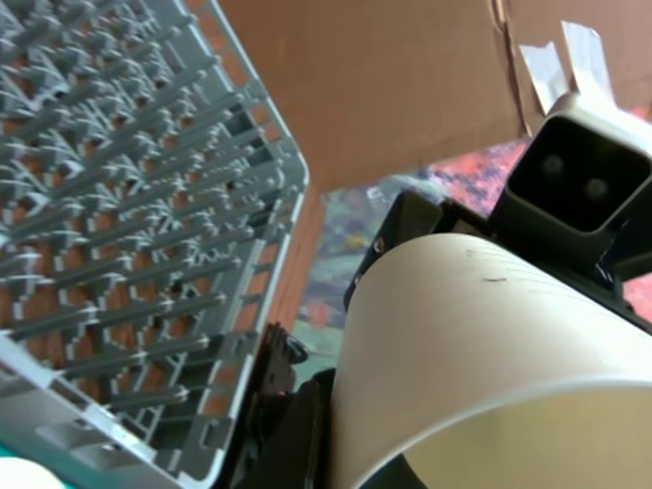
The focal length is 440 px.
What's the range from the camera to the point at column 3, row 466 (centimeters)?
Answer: 27.9 centimeters
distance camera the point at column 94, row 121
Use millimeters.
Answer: 436 millimeters
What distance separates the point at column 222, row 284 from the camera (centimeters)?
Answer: 52.0 centimeters
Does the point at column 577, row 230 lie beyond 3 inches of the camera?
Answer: yes
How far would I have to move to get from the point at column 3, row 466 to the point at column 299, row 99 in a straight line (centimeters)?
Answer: 71.6 centimeters
